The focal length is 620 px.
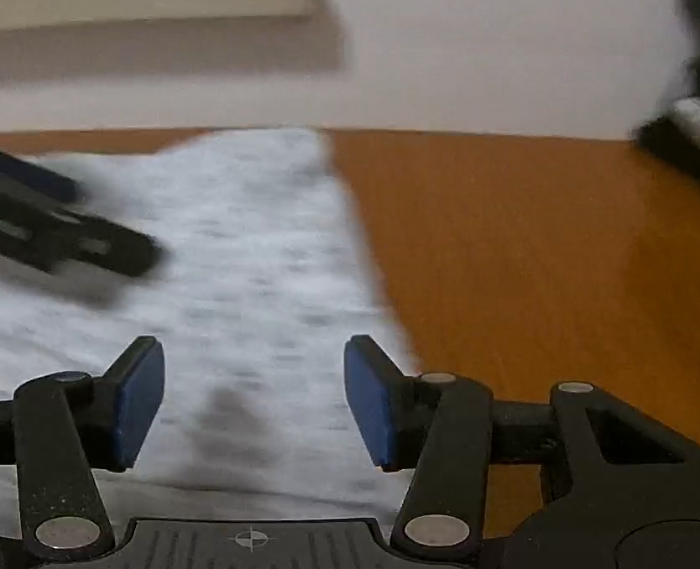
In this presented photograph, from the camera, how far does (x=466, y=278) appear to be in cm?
27.3

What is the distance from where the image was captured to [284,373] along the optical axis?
0.21 metres

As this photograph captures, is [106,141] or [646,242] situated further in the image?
[106,141]

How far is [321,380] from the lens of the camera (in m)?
0.20

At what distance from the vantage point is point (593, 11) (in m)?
0.41

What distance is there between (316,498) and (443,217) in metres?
0.19

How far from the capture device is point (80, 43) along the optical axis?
15.57 inches

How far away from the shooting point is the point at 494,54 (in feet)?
1.38

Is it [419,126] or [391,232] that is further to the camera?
[419,126]

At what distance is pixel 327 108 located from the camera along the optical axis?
0.43 meters

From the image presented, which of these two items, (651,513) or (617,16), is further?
(617,16)

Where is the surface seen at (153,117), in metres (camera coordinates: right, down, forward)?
(-0.142, -0.121, 0.430)

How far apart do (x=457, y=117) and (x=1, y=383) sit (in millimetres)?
359

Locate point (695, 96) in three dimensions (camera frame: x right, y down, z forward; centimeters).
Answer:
(27.8, -13.5, 42.5)

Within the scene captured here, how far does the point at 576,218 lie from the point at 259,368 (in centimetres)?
20.2

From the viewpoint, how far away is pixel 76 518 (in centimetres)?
6.1

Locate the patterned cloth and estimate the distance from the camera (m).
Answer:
(242, 226), 0.275 m

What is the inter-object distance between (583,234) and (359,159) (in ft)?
0.48
